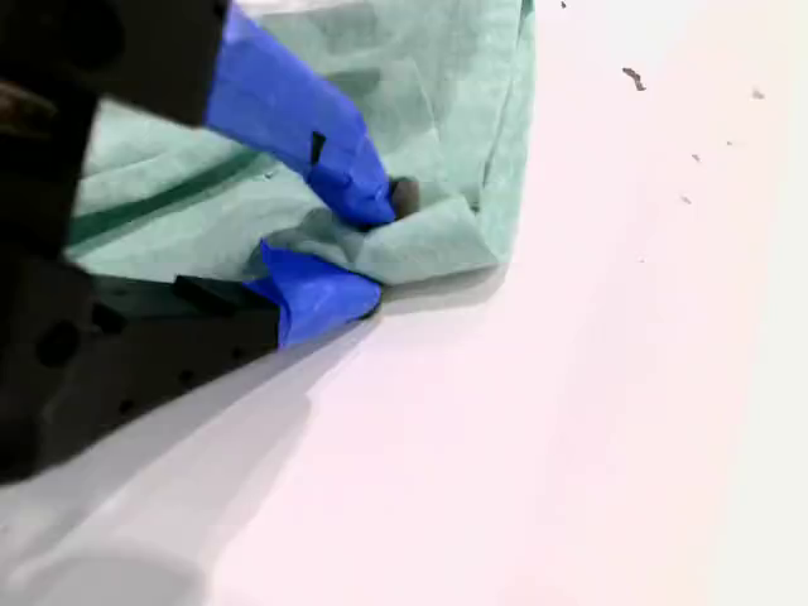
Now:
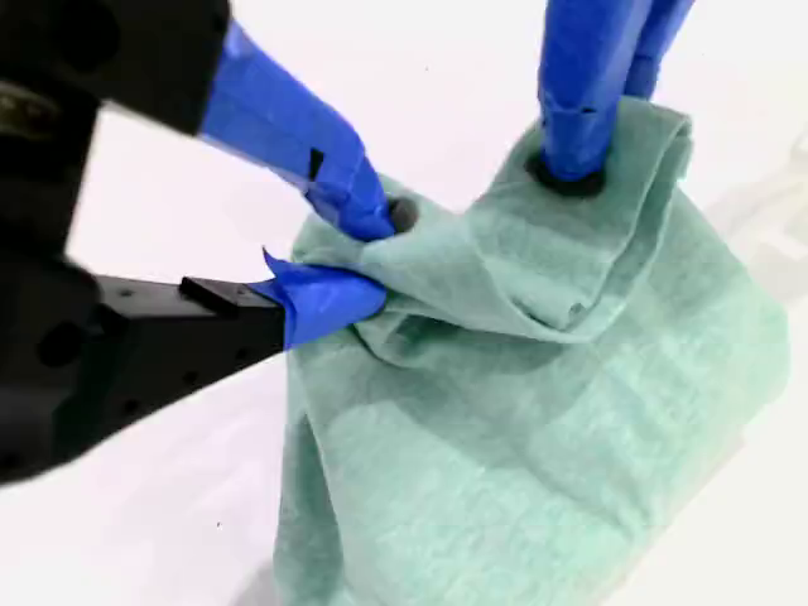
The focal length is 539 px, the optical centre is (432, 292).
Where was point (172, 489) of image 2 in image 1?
out of view
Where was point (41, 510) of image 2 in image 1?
out of view
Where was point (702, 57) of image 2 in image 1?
out of view
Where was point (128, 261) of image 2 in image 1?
out of view
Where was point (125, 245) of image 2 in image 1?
out of view
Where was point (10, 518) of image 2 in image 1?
out of view
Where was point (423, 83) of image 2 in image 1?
out of view
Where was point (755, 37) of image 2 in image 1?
out of view
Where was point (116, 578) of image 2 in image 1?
out of view
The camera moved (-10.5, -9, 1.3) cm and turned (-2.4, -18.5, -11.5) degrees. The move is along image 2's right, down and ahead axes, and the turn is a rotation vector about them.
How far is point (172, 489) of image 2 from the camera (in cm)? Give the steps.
In image 1: out of view, so can't triangulate
Depth by eye ~ 23.5 cm
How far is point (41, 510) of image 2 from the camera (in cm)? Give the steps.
In image 1: out of view, so can't triangulate
Depth by eye ~ 24.7 cm
